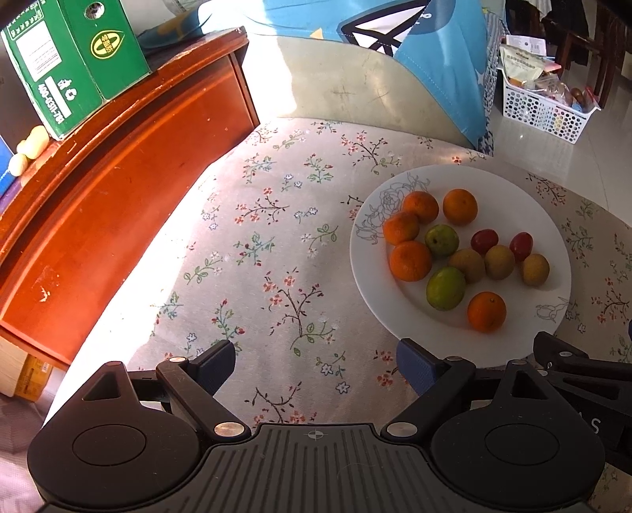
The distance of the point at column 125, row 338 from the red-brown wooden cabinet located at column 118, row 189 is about 161 millimeters.
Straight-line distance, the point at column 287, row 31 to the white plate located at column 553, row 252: 383 millimeters.
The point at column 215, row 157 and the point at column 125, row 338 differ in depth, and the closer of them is the point at column 125, row 338.
